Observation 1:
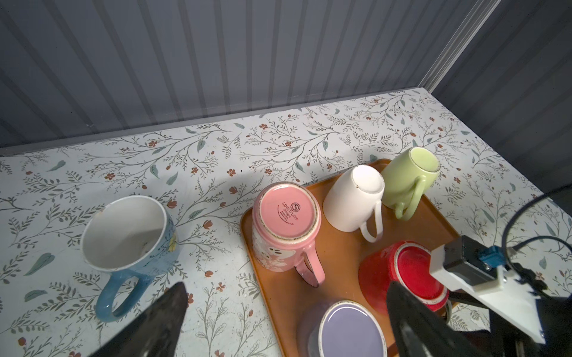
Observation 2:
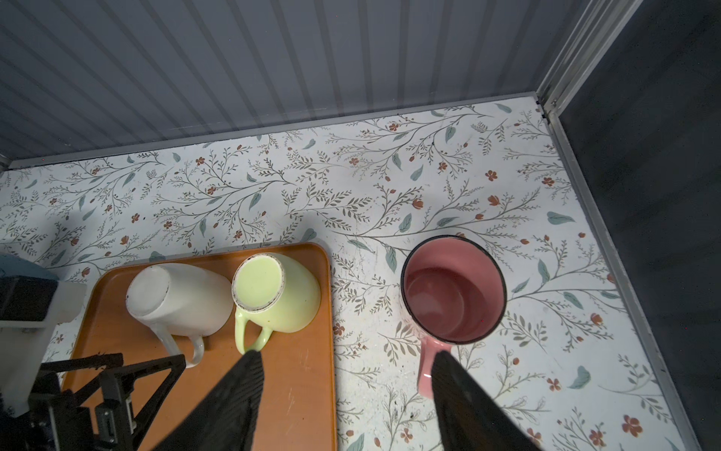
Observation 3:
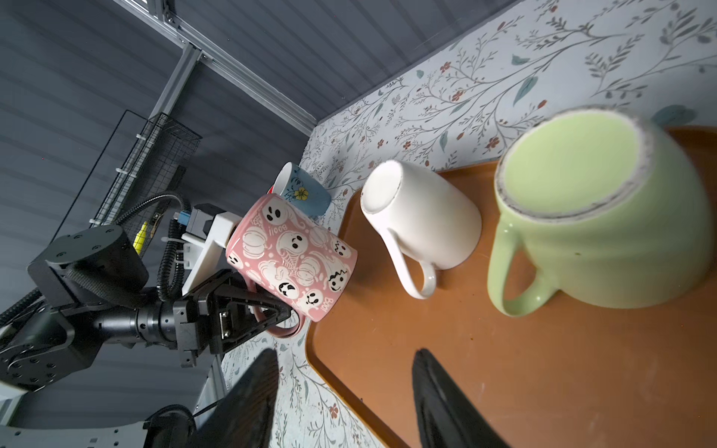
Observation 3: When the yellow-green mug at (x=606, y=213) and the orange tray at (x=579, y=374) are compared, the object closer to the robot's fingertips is the yellow-green mug.
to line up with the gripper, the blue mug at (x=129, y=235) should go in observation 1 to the right.
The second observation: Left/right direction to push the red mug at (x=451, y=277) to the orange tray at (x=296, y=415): left.
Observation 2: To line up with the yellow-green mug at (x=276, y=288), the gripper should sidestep left.
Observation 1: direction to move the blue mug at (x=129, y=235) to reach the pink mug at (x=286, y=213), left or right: right
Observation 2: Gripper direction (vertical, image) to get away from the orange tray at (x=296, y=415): up.
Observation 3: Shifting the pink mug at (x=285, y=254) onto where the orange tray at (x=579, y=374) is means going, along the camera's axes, 8 in right, 2 in down and 3 in back.
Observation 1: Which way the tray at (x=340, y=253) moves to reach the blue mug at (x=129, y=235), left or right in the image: left.
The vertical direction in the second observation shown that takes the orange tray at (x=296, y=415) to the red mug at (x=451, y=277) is up.
